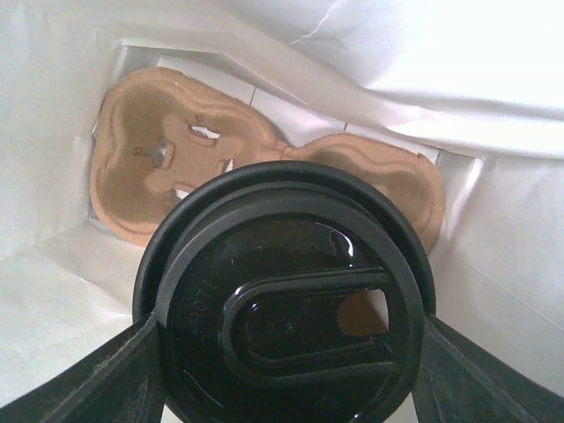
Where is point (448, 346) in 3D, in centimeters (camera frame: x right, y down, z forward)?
(3.8, 3.0, 7.7)

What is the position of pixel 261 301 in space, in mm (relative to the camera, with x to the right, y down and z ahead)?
(-4, 23, 90)

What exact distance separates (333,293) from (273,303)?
0.016 meters

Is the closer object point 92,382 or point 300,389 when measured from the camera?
point 92,382

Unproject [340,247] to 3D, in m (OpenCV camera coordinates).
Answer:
(0.016, 0.009, 0.090)

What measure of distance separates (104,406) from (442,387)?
75mm

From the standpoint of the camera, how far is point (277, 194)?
87 mm

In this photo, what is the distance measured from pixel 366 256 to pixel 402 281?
0.44 inches

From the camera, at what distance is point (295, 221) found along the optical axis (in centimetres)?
8.8

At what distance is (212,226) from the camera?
8.5 cm

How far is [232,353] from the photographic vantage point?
0.292 feet

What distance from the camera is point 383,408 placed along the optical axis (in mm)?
92

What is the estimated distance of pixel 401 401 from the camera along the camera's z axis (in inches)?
3.65

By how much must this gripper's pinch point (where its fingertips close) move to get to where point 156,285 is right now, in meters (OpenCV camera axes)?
(-0.038, -0.012, 0.003)

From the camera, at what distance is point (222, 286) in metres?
0.090

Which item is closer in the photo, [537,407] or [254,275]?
[537,407]

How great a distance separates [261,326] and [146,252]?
39mm

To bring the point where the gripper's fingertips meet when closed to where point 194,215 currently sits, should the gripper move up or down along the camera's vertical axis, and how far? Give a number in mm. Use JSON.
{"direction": "up", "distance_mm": 32}

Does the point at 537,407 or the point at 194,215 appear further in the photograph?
the point at 194,215

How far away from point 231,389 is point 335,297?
0.124ft

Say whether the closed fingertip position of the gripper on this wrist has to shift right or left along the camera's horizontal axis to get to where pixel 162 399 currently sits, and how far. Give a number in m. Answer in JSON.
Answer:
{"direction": "left", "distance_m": 0.034}

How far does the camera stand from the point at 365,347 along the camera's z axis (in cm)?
9.4

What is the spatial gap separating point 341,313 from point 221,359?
0.113 feet

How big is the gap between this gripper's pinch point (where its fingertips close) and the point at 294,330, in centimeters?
0.3

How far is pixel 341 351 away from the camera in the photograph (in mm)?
94
